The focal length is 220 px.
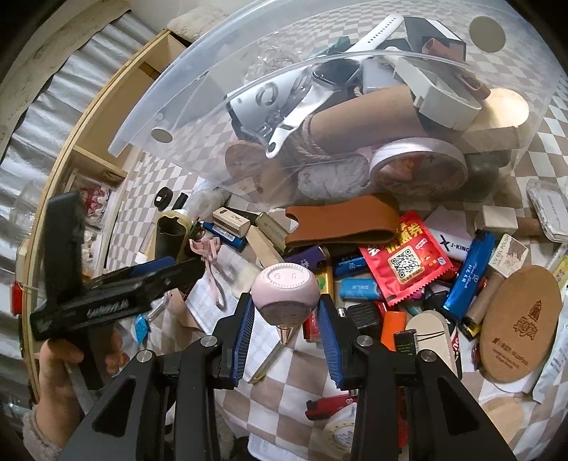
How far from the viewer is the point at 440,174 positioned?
0.13 meters

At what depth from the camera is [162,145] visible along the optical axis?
145 millimetres

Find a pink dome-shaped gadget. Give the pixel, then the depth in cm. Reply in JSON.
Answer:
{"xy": [286, 291], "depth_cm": 10.6}

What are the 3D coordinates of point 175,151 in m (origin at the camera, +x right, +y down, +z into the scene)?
(-0.094, -0.078, 0.157)

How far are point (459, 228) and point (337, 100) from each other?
0.16 m

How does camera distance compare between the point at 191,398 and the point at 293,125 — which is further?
the point at 293,125

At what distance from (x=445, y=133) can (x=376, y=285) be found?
0.428 feet

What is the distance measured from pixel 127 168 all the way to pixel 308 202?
0.77 m

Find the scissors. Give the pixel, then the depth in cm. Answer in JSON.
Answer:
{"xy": [209, 255], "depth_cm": 27.5}

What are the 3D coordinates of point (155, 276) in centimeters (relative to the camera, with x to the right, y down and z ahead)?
(-8.7, 2.2, 12.6)

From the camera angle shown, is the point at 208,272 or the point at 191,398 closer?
the point at 191,398

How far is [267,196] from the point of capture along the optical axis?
26.8cm

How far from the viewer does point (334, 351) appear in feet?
0.25

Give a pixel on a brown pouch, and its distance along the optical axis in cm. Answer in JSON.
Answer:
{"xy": [341, 220], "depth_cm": 18.4}

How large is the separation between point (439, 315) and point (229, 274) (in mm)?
221

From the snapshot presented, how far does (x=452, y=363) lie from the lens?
10.4 cm

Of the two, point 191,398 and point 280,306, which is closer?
point 191,398

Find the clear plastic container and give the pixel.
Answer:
[213, 89]

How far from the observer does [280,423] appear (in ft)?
0.56

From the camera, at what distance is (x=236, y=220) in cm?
27.1

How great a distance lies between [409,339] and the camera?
128 mm
